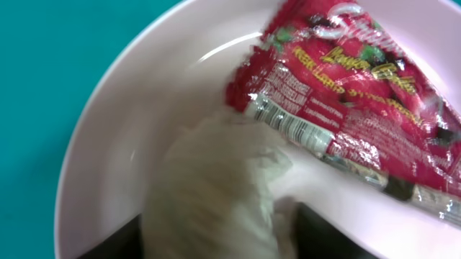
Break down the path from the hand to the shiny red snack wrapper into its three gripper-frame parts.
Answer: Right 1.7 inches, up 1.9 inches, forward 1.1 inches.
How far forward must the end effector still travel before its fingertips come level with the large white plate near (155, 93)?
Answer: 0.7 inches.
Is the pointing axis of your fingers within 1.1 inches of the large white plate?
Answer: No.
